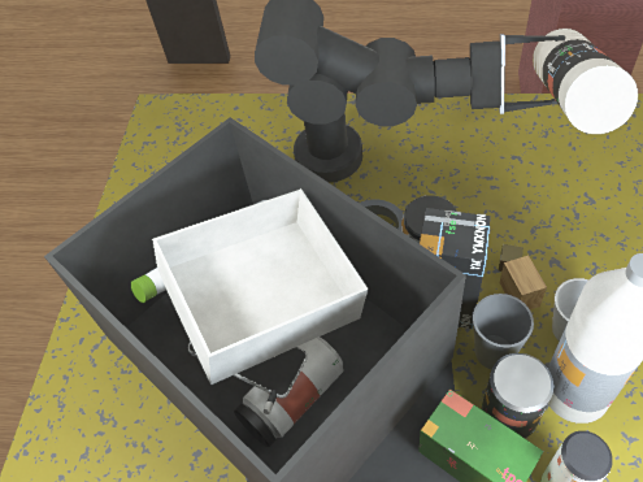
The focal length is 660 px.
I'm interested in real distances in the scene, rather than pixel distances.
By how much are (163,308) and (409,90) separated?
48.7cm

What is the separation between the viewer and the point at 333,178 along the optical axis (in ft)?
3.616

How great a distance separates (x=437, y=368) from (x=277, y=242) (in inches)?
10.68

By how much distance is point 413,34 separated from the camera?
9.056 ft

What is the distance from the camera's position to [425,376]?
0.847m

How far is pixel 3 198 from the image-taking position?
2434 mm

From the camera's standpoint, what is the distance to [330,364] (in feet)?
2.823

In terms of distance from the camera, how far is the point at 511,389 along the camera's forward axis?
769 mm

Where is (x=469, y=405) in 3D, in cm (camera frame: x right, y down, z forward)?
(17.8, 19.8, 78.9)

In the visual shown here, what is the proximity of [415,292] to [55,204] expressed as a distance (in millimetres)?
1895

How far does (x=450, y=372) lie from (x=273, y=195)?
0.357m

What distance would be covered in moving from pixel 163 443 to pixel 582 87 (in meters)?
0.709

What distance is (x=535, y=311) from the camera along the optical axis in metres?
0.943

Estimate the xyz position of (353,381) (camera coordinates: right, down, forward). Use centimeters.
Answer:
(4.5, 19.2, 90.6)

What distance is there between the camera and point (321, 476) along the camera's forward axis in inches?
28.65

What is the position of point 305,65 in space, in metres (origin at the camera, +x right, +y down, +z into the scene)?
(-0.022, -0.247, 0.916)

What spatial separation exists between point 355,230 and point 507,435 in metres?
0.307

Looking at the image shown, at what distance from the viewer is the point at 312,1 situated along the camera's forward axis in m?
0.935
